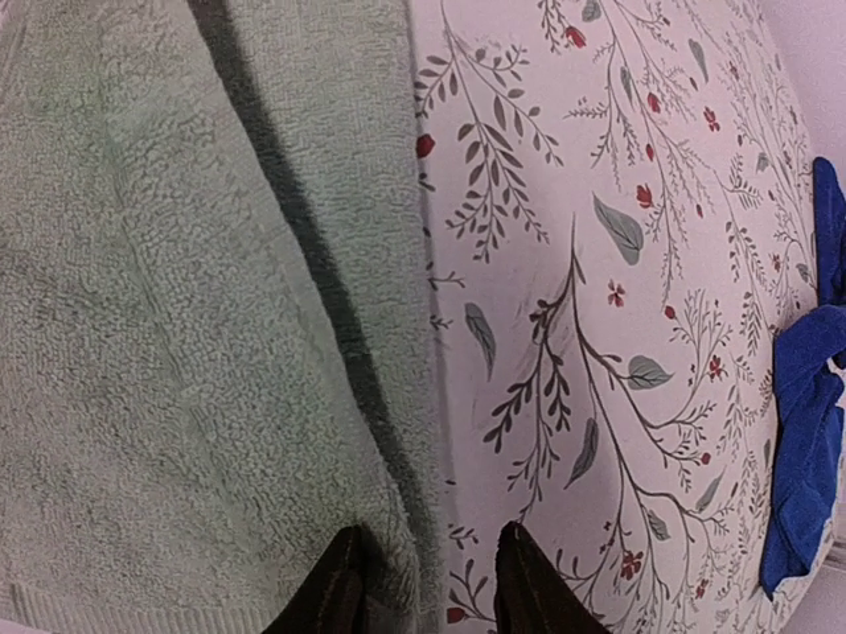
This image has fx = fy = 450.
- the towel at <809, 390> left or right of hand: right
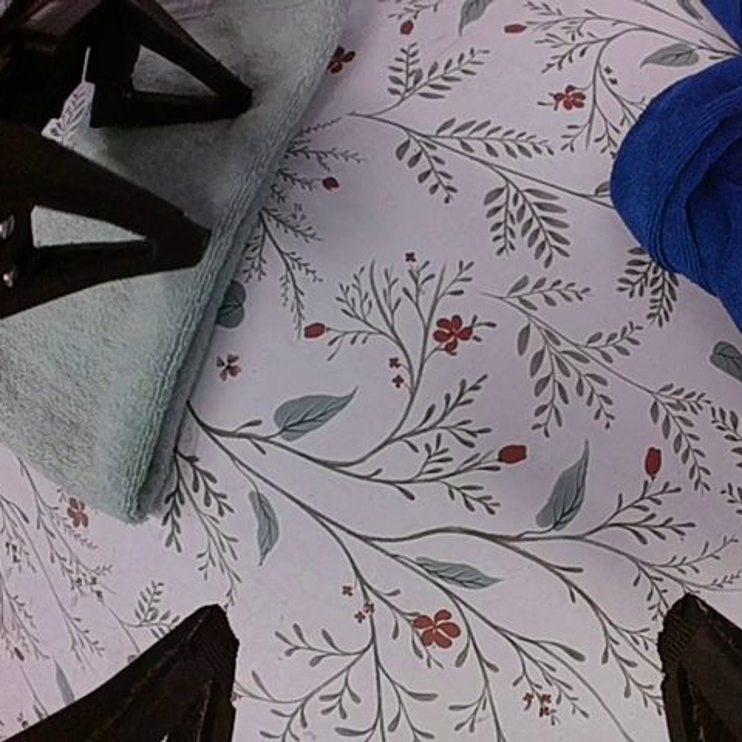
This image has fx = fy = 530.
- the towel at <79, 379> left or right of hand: left
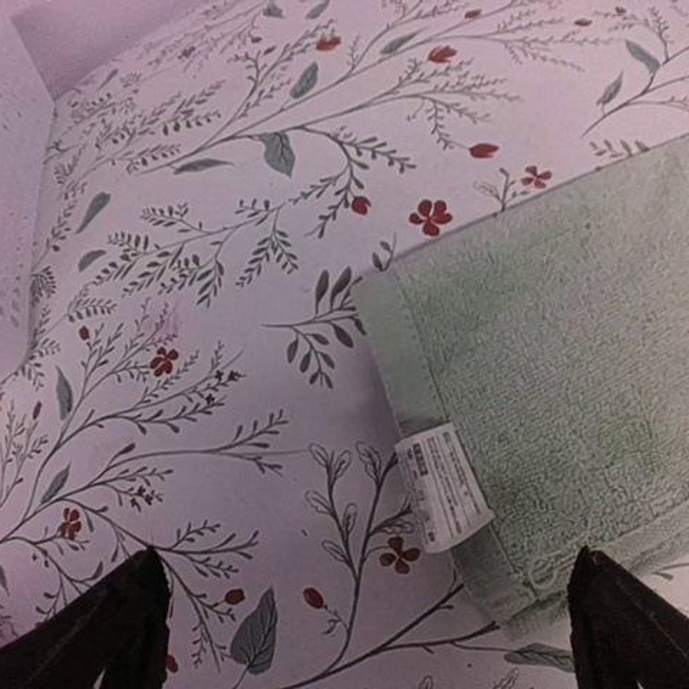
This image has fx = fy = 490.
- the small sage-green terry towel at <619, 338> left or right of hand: right
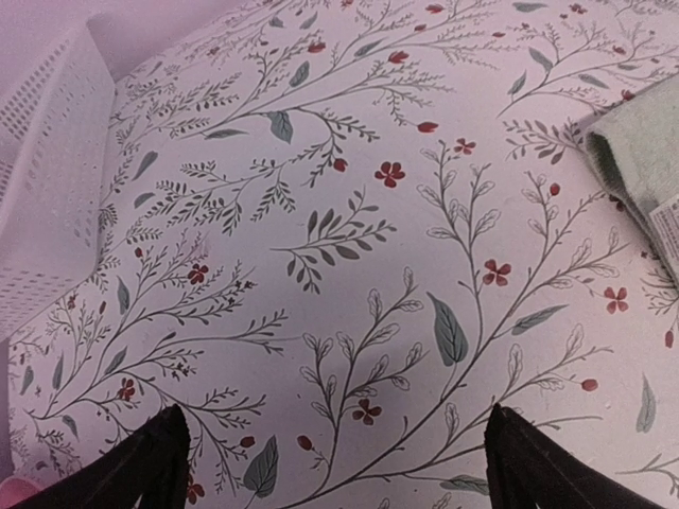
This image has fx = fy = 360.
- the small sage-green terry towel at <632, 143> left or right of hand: right
